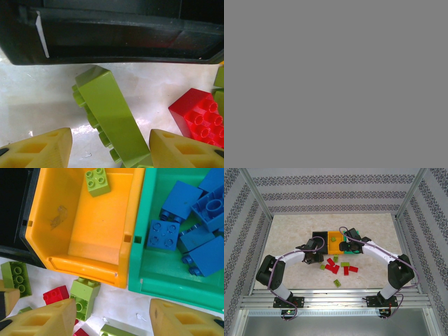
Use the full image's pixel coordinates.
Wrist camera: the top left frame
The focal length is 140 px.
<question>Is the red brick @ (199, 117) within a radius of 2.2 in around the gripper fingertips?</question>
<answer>No</answer>
